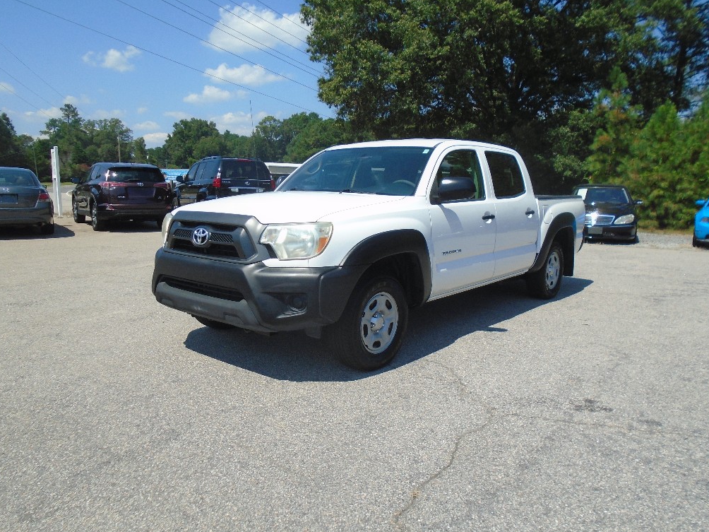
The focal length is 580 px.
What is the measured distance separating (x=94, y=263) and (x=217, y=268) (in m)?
6.42

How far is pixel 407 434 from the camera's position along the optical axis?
343 centimetres

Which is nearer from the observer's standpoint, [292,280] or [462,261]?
[292,280]

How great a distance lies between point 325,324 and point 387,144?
235cm

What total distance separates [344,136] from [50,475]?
3177cm

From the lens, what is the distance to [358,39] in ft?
79.1

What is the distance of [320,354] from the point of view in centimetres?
490

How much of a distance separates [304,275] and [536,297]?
14.0 feet

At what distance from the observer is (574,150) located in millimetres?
24468

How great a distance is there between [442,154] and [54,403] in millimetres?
3740

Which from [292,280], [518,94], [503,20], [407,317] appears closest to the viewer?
[292,280]

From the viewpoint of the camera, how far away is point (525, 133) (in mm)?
25116

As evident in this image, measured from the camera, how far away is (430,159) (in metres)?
5.25

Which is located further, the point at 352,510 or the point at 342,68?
the point at 342,68

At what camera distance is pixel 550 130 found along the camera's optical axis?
2496 cm

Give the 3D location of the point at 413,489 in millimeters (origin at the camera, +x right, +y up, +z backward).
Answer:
(292, -1106, -2858)

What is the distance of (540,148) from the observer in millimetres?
25301

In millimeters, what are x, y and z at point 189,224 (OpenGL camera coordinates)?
(-1318, 333, -4615)

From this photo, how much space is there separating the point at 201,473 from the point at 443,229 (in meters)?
2.94

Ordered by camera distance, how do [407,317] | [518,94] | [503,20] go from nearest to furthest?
[407,317] < [503,20] < [518,94]

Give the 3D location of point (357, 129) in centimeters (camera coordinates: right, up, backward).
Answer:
(15, 629, -2660)

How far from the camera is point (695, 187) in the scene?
16.7m
